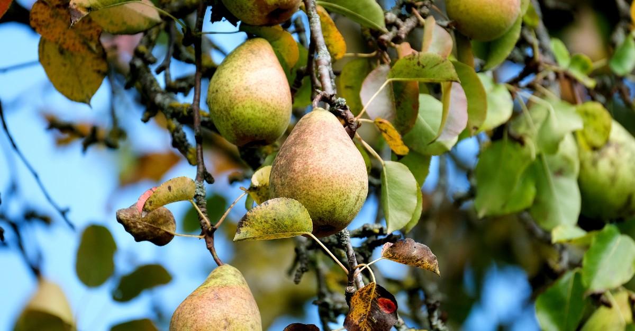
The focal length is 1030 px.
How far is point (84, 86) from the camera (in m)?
1.015
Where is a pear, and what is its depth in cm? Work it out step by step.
Position in the image: (321, 171)
Edge pixels: (305, 115), (337, 230)
Size in pixels = sqrt((337 - 305)^2 + (230 - 115)^2) = 119 px
Physical size: about 8.1 cm
Depth = focal length * physical size / size in pixels = 1030 * 8.1 / 119 = 70.1 cm
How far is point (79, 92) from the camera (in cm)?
101.5
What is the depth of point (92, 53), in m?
1.003
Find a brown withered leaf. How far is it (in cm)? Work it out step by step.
Position in the image: (410, 255)
Edge pixels: (383, 245), (438, 263)
Size in pixels = sqrt((438 - 383)^2 + (263 - 245)^2) = 58 px
Physical size: about 3.9 cm
Depth = focal length * physical size / size in pixels = 1030 * 3.9 / 58 = 69.3 cm
